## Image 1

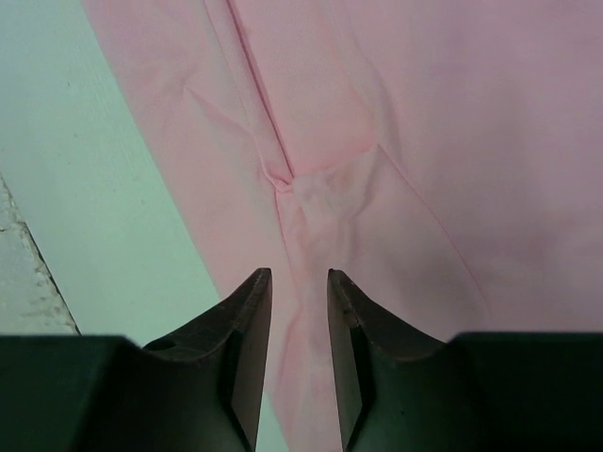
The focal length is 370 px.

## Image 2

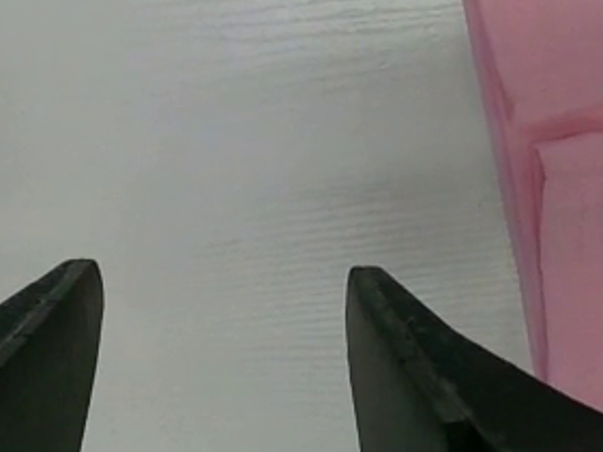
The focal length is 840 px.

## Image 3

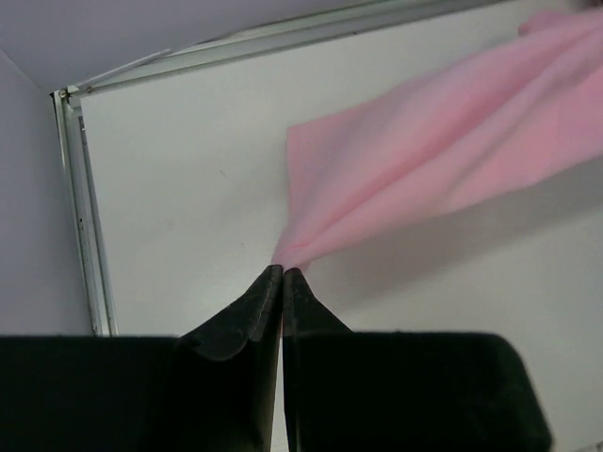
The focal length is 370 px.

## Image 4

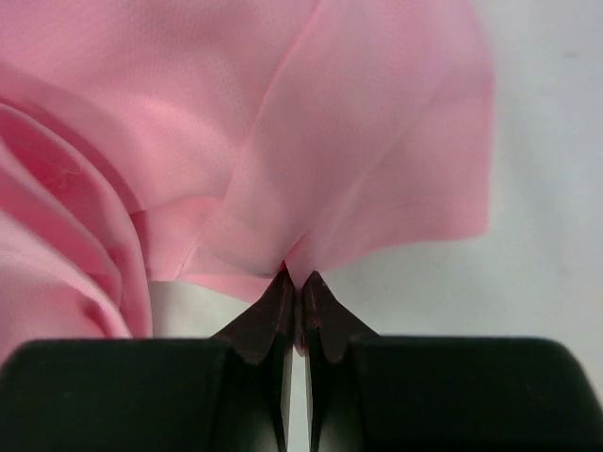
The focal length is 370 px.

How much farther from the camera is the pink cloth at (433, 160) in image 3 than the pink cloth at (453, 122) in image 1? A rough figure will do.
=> 9 centimetres
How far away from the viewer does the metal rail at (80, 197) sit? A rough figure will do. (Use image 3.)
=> 57 centimetres
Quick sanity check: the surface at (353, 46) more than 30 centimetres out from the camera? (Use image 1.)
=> no
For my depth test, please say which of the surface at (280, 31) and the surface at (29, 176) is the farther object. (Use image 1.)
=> the surface at (29, 176)
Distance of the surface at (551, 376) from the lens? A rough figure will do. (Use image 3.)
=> 50 centimetres
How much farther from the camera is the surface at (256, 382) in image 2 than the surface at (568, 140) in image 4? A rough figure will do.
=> 17 centimetres
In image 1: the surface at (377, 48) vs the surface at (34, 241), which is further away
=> the surface at (34, 241)
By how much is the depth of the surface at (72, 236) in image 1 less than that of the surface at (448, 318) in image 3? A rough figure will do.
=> 20 centimetres
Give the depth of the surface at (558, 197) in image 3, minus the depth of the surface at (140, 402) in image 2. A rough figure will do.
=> 24 centimetres
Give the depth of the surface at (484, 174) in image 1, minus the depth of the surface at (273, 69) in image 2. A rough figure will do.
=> -10 centimetres
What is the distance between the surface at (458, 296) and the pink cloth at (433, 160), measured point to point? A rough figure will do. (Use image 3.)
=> 32 centimetres
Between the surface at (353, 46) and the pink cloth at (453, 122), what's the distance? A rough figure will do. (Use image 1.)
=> 6 centimetres
